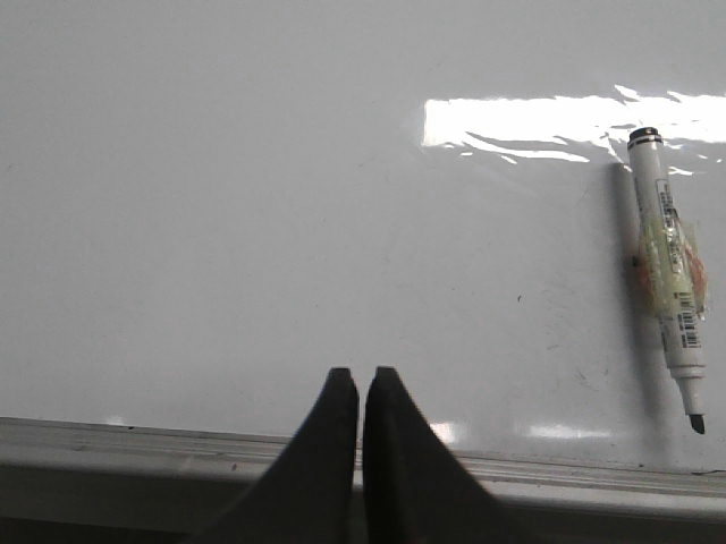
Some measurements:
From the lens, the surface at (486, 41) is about 0.302m away.
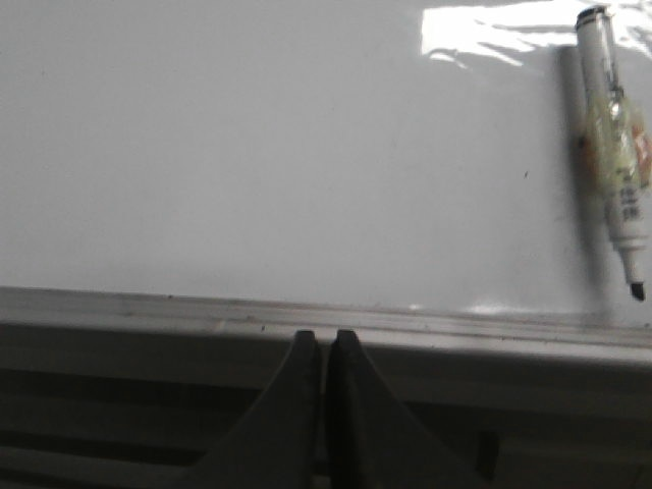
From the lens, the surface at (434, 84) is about 0.255m away.
